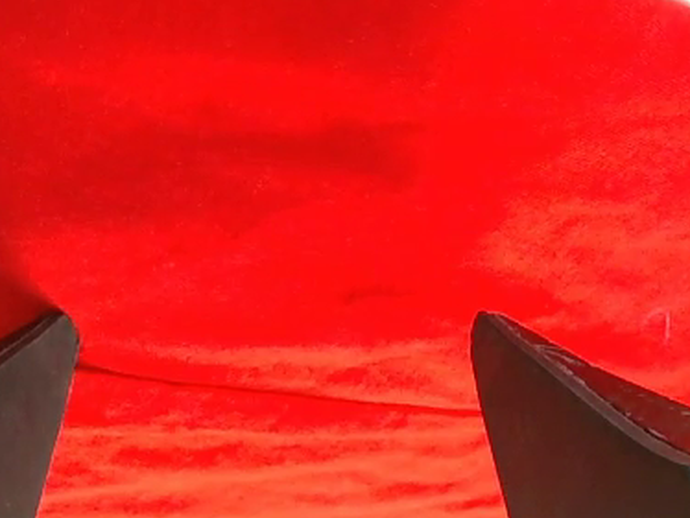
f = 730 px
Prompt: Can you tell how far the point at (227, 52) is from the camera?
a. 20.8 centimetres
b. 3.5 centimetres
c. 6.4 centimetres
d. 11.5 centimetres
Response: d.

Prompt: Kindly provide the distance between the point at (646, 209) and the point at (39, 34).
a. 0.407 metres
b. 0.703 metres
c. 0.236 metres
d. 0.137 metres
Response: d.

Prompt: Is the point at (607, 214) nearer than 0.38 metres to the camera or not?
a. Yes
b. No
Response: a.

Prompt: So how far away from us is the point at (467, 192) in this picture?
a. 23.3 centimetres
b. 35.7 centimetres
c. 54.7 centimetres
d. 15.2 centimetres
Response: d.

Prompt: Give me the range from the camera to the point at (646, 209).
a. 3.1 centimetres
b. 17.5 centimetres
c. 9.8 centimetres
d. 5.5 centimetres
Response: b.

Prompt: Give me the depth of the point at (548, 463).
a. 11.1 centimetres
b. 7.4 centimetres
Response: a.

